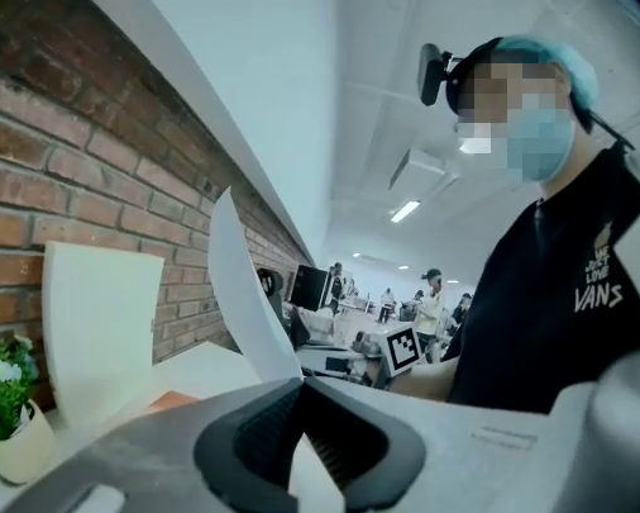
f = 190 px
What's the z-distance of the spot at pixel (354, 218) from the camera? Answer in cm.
Roughly 456.7 cm
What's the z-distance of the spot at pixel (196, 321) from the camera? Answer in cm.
Roughly 58.9 cm
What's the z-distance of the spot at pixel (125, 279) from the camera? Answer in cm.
Roughly 24.5 cm
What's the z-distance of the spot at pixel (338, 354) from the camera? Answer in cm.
Roughly 25.8 cm
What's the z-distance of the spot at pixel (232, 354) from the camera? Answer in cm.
Roughly 61.7 cm
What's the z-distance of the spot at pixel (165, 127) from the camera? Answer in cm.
Roughly 32.1 cm
